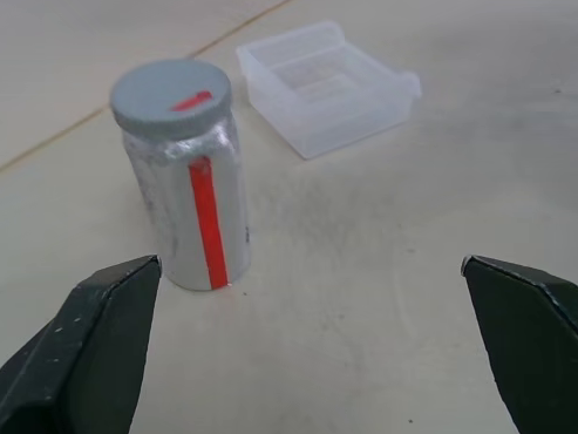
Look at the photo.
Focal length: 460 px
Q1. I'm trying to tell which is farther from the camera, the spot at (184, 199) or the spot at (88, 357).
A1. spot at (184, 199)

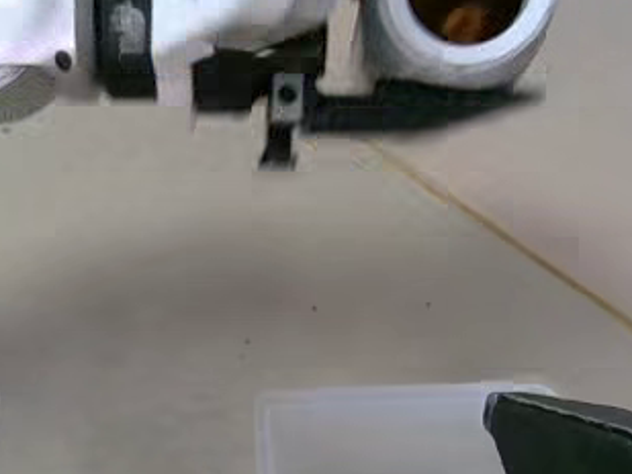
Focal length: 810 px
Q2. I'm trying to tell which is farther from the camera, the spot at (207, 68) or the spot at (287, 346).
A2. spot at (287, 346)

